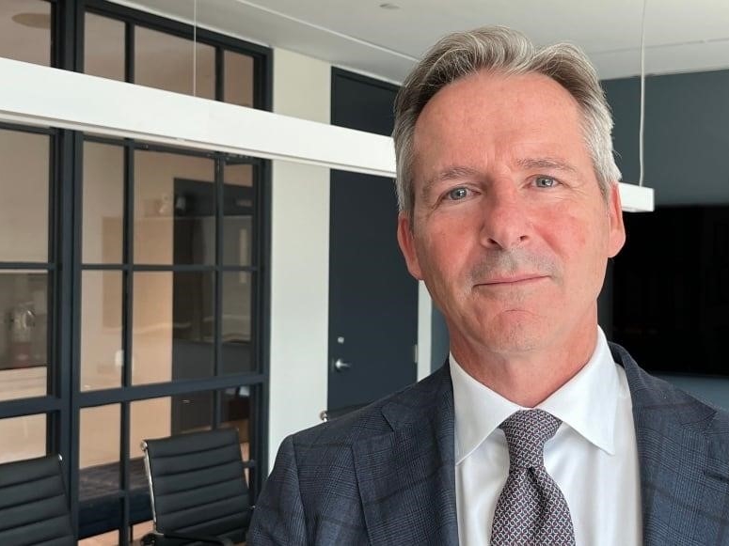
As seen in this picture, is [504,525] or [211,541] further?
[211,541]

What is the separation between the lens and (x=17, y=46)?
14.3 ft

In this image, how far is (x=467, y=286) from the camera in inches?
36.6

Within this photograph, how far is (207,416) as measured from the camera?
5.50 m

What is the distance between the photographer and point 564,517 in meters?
0.93

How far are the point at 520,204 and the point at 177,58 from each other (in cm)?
452

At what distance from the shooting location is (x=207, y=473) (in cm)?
427

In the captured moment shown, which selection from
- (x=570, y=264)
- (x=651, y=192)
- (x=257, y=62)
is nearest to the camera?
(x=570, y=264)

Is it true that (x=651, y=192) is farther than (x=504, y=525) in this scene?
Yes

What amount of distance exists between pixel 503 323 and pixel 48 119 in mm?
1639

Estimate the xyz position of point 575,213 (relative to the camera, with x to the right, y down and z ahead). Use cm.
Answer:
(22, -6, 95)

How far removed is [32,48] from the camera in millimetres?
4423

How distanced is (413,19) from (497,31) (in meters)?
4.33

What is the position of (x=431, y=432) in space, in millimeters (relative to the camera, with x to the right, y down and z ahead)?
(77, 185, 1036)

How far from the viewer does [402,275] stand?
705 cm

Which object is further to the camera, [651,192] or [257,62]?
[257,62]

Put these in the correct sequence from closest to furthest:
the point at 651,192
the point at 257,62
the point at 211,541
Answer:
the point at 211,541 < the point at 651,192 < the point at 257,62

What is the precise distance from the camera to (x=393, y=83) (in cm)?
698

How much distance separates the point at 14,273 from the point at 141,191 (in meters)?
0.87

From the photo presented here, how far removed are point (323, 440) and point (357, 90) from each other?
224 inches

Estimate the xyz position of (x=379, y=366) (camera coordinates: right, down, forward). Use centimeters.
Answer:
(11, 71, 680)

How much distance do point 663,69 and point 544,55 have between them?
236 inches

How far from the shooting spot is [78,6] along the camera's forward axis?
456 cm
